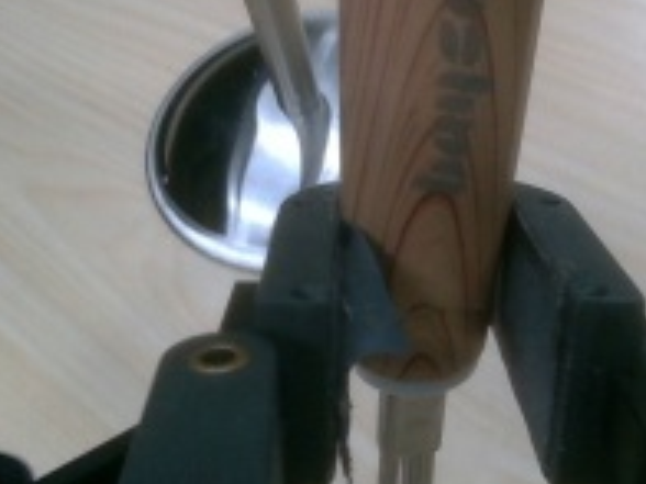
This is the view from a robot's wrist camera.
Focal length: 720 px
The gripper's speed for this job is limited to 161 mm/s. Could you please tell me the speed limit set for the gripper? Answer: The gripper's speed limit is 161 mm/s.
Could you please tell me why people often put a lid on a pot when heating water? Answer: A lid keeps the heat in, so the water boils sooner.
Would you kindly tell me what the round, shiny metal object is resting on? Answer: It is resting on a pale surface with a wood-grain look.
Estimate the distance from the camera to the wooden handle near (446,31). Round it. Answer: About 8 cm
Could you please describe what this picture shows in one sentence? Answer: A dark gripper holds a wooden handle with faded lettering above a pale wood-grain surface, where a round, shiny metal object can be seen behind it.
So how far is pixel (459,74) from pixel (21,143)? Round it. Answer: About 31 cm
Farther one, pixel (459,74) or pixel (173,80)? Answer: Pixel (173,80)
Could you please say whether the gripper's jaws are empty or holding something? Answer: The jaws are holding something.
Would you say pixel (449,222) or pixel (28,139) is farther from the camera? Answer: Pixel (28,139)
